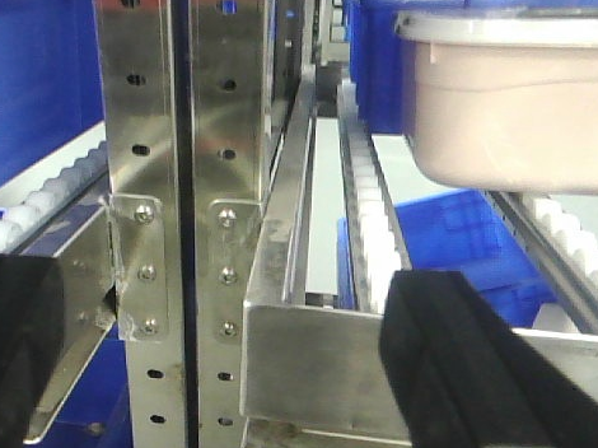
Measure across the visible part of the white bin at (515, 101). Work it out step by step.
Real size ≈ 15.9 cm
Opposite edges: (515, 13), (515, 190)
Size in the image = 190 − 13 = 177 px
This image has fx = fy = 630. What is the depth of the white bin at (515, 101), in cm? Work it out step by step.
Depth = focal length × real size ÷ size in the image = 630 × 15.9 ÷ 177 = 56.6 cm
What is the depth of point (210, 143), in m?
0.404
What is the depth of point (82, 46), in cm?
63.7
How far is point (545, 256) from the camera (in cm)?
46.3
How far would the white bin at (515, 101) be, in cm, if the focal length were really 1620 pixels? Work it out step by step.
Depth = focal length × real size ÷ size in the image = 1620 × 15.9 ÷ 177 = 145.5 cm
